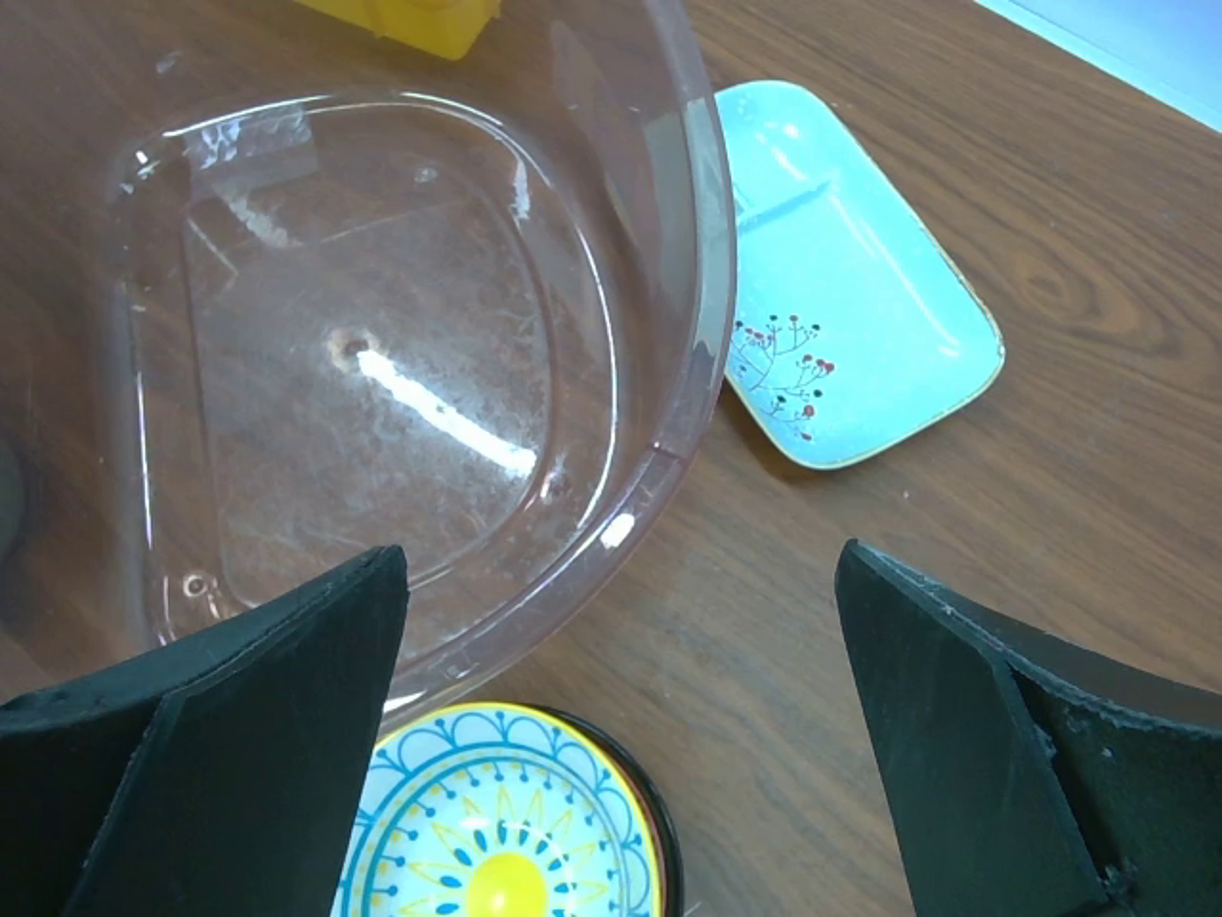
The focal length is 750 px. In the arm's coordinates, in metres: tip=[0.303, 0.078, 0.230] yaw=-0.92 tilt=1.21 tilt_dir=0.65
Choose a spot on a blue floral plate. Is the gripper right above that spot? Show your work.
Blue floral plate: at (499, 812)
Where the gripper would land: (629, 659)
Gap right in the picture ≈ -0.048 m
Gap up in the picture ≈ -0.061 m
Picture right, in the arm's axes = (cos(yaw), sin(yaw)) = (cos(-0.92), sin(-0.92)) = (0.606, -0.796)
Picture up, in the arm's axes = (-sin(yaw), cos(yaw)) = (0.796, 0.606)
Move = gap right × picture right + gap up × picture up = -0.048 × (0.606, -0.796) + (-0.061) × (0.796, 0.606) = (-0.078, 0.001) m
Target = tip + move = (0.303, 0.078) + (-0.078, 0.001) = (0.225, 0.079) m
Distance to move = √((-0.078)² + 0.001²) = 0.078 m
Lined up (within 0.02 m)? 0.078 ≥ 0.02, so no
